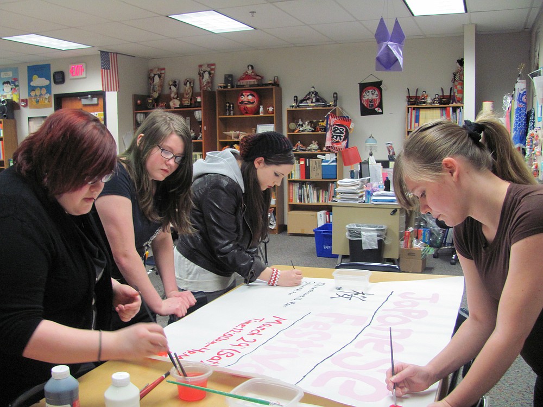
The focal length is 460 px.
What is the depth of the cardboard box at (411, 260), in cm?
485.9
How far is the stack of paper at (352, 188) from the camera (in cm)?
505.9
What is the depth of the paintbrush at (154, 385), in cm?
117.0
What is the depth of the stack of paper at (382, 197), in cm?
492.6
